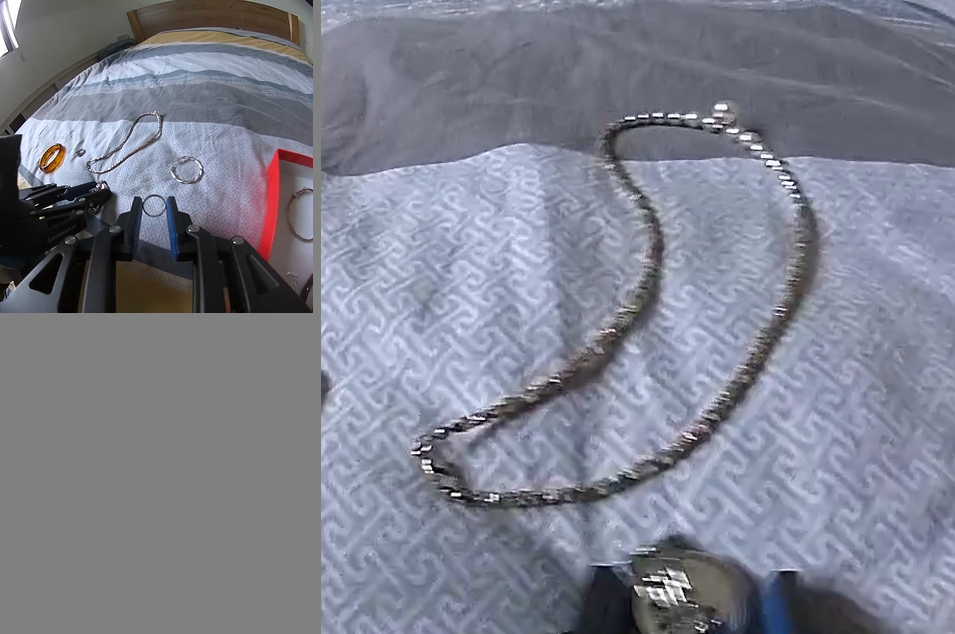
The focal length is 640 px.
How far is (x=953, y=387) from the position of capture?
0.472 feet

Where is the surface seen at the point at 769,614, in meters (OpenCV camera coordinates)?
(0.022, 0.049, 0.097)

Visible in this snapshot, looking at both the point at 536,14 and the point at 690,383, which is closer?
the point at 690,383

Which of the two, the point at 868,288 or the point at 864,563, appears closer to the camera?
the point at 864,563

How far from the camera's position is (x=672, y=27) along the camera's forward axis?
0.926ft

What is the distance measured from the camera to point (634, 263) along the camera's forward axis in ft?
0.532

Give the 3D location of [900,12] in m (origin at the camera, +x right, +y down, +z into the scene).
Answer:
(0.162, -0.205, 0.359)

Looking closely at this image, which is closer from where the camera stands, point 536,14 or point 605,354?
point 605,354

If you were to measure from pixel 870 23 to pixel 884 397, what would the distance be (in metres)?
0.268

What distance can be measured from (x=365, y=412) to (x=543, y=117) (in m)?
0.128

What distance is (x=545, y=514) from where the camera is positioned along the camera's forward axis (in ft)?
0.381

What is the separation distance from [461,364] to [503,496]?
3.4 centimetres

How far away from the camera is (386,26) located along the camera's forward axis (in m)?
0.285

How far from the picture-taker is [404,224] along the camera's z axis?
171 millimetres

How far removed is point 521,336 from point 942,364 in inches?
4.07

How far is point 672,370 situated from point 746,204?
6.8 centimetres

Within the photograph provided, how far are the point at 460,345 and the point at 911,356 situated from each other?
4.24 inches

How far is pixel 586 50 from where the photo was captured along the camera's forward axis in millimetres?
259

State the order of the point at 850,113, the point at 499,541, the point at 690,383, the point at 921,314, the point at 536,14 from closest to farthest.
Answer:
the point at 499,541
the point at 690,383
the point at 921,314
the point at 850,113
the point at 536,14

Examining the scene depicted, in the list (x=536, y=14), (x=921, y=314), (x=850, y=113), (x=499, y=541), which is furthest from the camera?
(x=536, y=14)

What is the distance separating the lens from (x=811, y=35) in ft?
0.945

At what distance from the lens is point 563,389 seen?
13.5 cm

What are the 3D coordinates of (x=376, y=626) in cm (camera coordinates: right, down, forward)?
(-4.8, 5.3, 9.8)
